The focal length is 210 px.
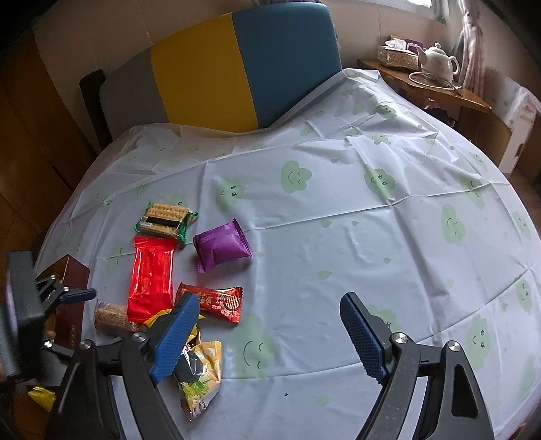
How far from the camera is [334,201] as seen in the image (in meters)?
0.26

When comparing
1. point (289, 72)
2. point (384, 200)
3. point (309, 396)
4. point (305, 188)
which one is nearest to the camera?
point (309, 396)

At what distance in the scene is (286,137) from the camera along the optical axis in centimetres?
59.8

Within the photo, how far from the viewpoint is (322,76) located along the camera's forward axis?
662 mm

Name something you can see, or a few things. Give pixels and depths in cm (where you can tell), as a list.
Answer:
- small red pack (216, 300): 19.6 cm
- teapot (440, 61)
- yellow bag (199, 370): 13.7 cm
- brown box (72, 321)

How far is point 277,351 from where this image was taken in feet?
0.54

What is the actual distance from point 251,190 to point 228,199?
36 mm

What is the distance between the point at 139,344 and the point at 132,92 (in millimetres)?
1058

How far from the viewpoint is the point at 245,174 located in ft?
1.07

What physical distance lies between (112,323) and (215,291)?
155mm

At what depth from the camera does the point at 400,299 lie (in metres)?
0.17

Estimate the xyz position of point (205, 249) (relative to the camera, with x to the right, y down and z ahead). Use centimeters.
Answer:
(-7.2, 3.2, 22.5)

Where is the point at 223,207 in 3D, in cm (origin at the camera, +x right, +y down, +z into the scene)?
(-6.6, -1.8, 29.2)

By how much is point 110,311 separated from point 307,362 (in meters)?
0.24

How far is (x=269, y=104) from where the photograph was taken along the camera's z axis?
0.75m

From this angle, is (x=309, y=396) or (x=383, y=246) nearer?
(x=309, y=396)

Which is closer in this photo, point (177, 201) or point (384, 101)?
point (177, 201)

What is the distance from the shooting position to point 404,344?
59 mm
